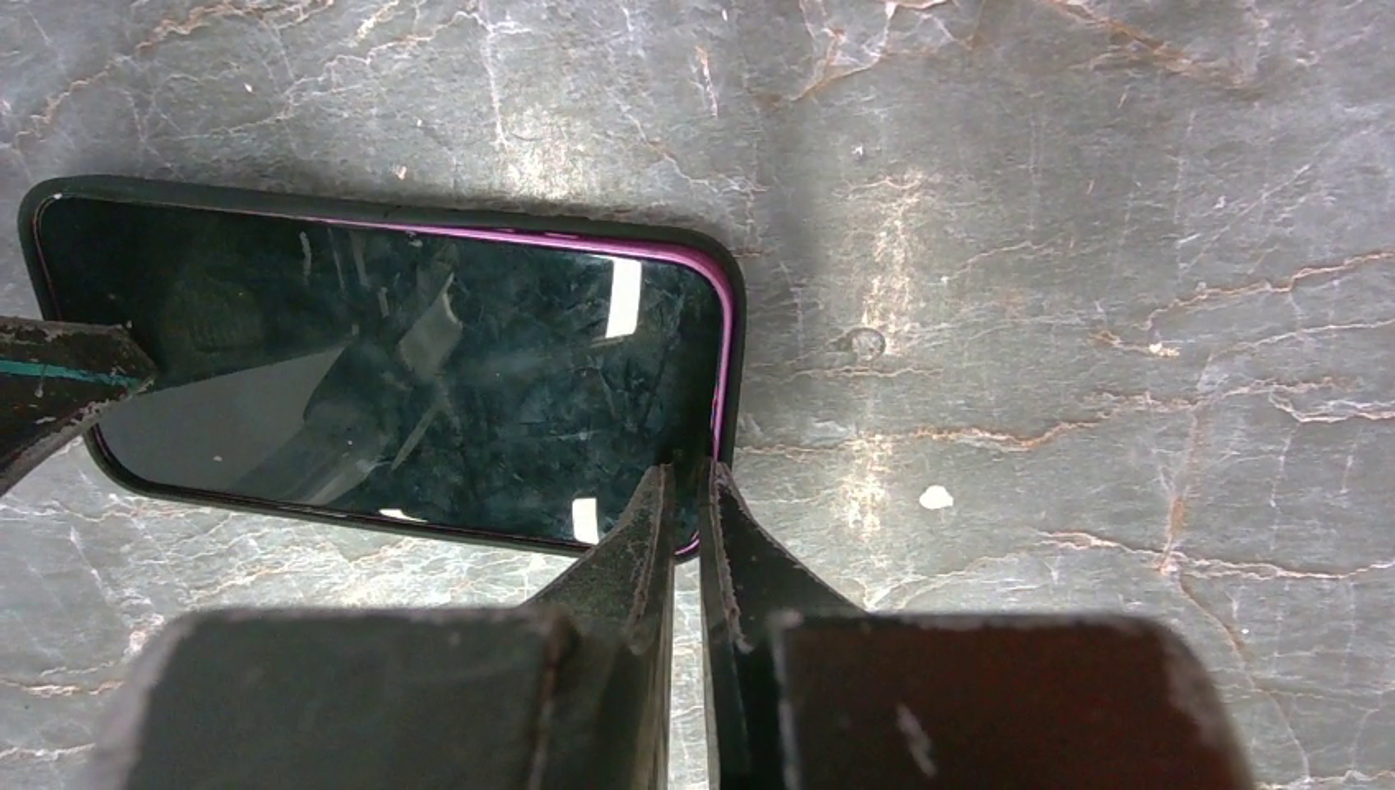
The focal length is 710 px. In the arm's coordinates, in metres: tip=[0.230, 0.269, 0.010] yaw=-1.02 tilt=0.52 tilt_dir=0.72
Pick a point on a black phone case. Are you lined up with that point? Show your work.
Black phone case: pixel (109, 188)
Where the gripper would land: (691, 449)
Error right in the picture ≈ -0.117 m
Error up in the picture ≈ 0.060 m
Picture right, in the arm's axes = (cos(yaw), sin(yaw)) = (cos(-1.02), sin(-1.02)) = (0.523, -0.852)
Picture up, in the arm's axes = (-sin(yaw), cos(yaw)) = (0.852, 0.523)
Move = error right × picture right + error up × picture up = -0.117 × (0.523, -0.852) + 0.060 × (0.852, 0.523) = (-0.010, 0.131) m
Goal = tip + move = (0.230, 0.269) + (-0.010, 0.131) = (0.220, 0.400) m
Length of the move = √((-0.010)² + 0.131²) = 0.131 m
Lined up (within 0.02 m)? 0.131 ≥ 0.02, so no
